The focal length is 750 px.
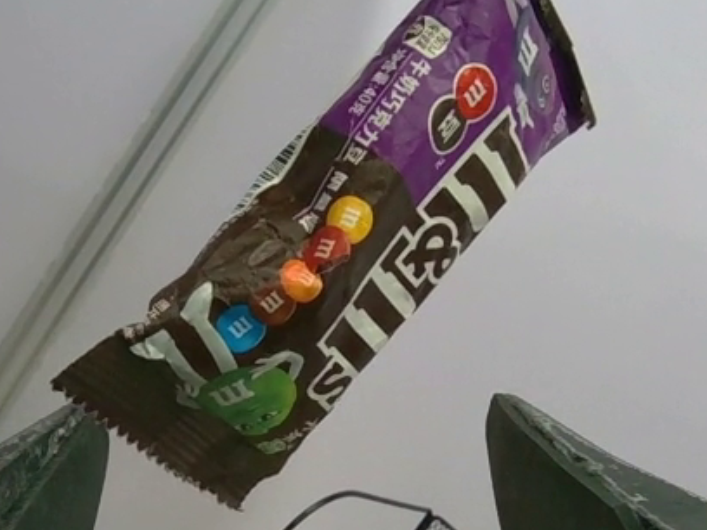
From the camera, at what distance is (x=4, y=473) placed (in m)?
0.096

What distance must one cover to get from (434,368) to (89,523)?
20.24 inches

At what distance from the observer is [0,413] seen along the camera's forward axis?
738 millimetres

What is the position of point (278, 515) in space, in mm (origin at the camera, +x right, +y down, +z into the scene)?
(-66, 218, 637)

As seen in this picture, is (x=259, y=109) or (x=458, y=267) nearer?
(x=458, y=267)

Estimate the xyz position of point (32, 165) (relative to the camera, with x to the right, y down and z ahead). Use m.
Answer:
(-0.282, -0.087, 0.649)

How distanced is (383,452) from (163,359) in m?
0.513

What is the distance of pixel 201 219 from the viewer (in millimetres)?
724

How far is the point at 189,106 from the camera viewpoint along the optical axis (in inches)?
28.96

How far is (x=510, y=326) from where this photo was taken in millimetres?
618

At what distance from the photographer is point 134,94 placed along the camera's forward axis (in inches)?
27.69

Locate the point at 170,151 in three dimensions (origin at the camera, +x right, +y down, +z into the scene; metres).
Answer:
(-0.184, -0.113, 0.749)

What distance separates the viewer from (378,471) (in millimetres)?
622

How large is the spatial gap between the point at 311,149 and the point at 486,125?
0.037 metres

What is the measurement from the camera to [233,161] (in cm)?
72.7

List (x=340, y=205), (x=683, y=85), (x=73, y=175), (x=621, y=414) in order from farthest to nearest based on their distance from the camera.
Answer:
(x=73, y=175) → (x=683, y=85) → (x=621, y=414) → (x=340, y=205)

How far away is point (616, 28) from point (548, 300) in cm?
23.6

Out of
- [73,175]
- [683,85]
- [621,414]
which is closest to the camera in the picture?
[621,414]

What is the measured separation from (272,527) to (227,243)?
0.548 meters

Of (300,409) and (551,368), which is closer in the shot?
(300,409)

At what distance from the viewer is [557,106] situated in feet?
0.557

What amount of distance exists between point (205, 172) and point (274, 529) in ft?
1.126
